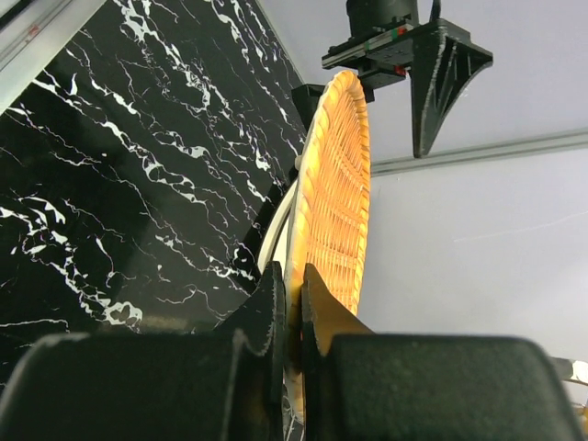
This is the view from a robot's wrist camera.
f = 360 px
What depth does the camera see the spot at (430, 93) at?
24.4 cm
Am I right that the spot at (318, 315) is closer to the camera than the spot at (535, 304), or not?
Yes
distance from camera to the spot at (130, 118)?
38.7 cm
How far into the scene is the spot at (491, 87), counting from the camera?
73.4 cm
